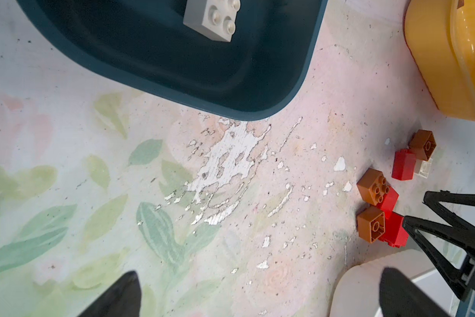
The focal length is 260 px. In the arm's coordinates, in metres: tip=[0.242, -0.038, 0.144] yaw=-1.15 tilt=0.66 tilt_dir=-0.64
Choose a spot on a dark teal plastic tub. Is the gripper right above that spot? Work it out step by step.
Dark teal plastic tub: pixel (116, 27)
Where the gripper would land: (166, 170)
Offset right in the image ≈ -0.026 m
Offset up in the image ≈ 0.098 m
Image right, in the arm's axes = (cos(yaw), sin(yaw)) = (cos(-1.15), sin(-1.15)) = (0.408, -0.913)
Image up, in the arm's axes = (-sin(yaw), cos(yaw)) = (0.913, 0.408)
Move = offset right · image right + offset up · image up = -0.026 · (0.408, -0.913) + 0.098 · (0.913, 0.408) = (0.079, 0.064) m
New position = tip + move = (0.242, -0.038) + (0.079, 0.064) = (0.321, 0.026) m
Distance to move = √(0.079² + 0.064²) = 0.102 m
Lined up (within 0.02 m)? 0.102 ≥ 0.02, so no
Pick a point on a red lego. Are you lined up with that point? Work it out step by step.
Red lego: pixel (403, 168)
Where the gripper would land: (166, 170)
Offset right in the image ≈ 0.323 m
Offset up in the image ≈ -0.055 m
Image right, in the arm's axes = (cos(yaw), sin(yaw)) = (cos(-1.15), sin(-1.15)) = (0.408, -0.913)
Image up, in the arm's axes = (-sin(yaw), cos(yaw)) = (0.913, 0.408)
Move = offset right · image right + offset up · image up = 0.323 · (0.408, -0.913) + (-0.055) · (0.913, 0.408) = (0.082, -0.317) m
New position = tip + move = (0.242, -0.038) + (0.082, -0.317) = (0.324, -0.355) m
Distance to move = √(0.082² + (-0.317)²) = 0.327 m
Lined up (within 0.02 m)? 0.327 ≥ 0.02, so no
